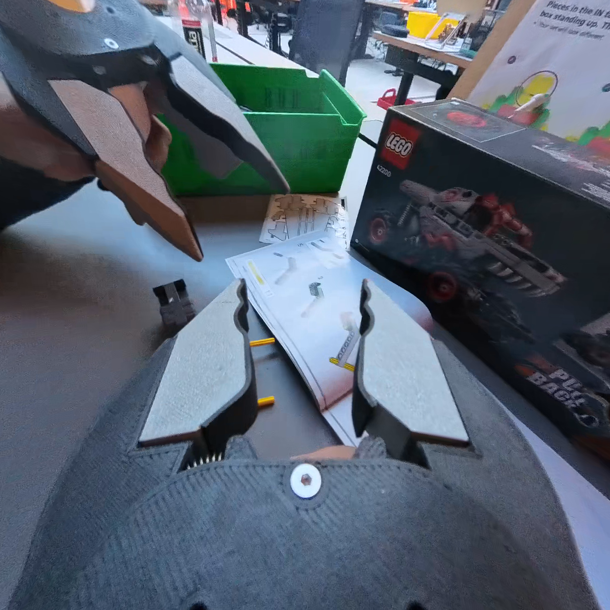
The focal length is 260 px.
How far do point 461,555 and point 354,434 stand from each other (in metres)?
0.151

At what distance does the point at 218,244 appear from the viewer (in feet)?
0.982

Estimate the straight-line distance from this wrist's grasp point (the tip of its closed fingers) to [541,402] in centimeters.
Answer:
21.5

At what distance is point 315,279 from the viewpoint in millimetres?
272

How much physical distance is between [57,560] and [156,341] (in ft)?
0.642

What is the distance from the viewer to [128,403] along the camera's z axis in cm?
6.8

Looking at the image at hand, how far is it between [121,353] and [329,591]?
231 mm

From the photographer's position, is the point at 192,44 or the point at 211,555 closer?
the point at 211,555

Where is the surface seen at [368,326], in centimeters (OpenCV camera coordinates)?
(2.6, 0.9, 10.4)

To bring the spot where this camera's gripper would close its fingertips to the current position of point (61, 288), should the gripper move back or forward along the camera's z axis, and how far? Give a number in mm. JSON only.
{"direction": "forward", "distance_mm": 91}

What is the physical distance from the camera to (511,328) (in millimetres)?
198

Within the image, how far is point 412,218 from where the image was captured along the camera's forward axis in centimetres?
22.8

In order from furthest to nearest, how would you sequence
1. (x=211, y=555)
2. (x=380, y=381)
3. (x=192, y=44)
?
(x=192, y=44), (x=380, y=381), (x=211, y=555)

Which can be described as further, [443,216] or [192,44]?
[192,44]

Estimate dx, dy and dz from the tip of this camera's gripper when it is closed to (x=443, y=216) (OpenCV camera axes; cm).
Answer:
(11.2, -5.6, 5.2)

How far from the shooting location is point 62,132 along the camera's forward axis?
0.120 m

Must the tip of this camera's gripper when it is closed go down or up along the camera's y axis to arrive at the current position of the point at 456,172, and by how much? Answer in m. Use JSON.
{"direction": "up", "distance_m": 0.081}

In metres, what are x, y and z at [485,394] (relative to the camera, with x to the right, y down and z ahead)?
(0.051, 0.025, 0.072)

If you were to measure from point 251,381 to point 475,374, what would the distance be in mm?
225

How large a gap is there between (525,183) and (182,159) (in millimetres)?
336

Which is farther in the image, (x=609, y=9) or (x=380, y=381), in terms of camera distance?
(x=609, y=9)

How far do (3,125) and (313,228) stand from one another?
0.854 ft

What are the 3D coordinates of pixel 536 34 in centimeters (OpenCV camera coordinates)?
(21.7, -25.4, 24.0)

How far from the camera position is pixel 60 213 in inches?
12.19

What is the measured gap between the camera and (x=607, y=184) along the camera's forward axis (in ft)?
0.492

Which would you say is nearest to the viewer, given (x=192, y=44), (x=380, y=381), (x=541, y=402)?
(x=380, y=381)

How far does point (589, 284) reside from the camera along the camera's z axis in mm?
150
